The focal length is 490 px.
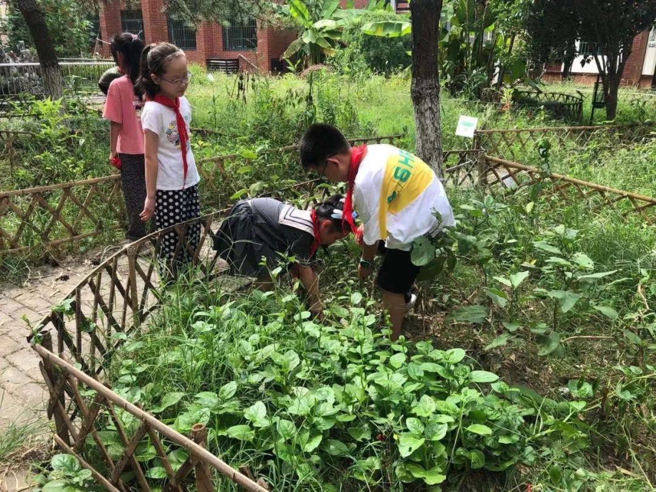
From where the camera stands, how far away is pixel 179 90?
2.78m

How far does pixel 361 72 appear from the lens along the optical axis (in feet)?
39.5

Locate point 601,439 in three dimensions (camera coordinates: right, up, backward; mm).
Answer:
(1210, -855, -2166)

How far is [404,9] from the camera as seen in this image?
76.0 ft

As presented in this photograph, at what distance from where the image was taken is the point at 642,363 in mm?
2375

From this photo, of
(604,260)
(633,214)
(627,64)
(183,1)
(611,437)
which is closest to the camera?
(611,437)

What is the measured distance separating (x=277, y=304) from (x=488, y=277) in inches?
54.4

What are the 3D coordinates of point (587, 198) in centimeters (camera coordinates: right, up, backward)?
(212, 38, -400)

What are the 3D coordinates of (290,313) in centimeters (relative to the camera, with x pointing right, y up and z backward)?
(-19, -35, -256)

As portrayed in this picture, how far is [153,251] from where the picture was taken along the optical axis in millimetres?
2902

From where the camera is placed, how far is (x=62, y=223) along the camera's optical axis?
402 centimetres

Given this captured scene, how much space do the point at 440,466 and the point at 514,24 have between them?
448 inches

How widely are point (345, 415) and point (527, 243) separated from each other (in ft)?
6.58

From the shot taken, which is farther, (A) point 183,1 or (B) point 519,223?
(A) point 183,1

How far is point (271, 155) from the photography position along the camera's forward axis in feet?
17.2

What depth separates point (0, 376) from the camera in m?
2.61

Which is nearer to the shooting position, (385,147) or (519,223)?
(385,147)

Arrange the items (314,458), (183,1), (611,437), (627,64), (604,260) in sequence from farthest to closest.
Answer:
(627,64)
(183,1)
(604,260)
(611,437)
(314,458)

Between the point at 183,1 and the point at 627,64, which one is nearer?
the point at 183,1

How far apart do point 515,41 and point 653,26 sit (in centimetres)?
311

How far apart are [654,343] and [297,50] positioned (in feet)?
58.6

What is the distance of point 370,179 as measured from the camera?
239cm

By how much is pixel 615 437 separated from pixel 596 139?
5.23 metres
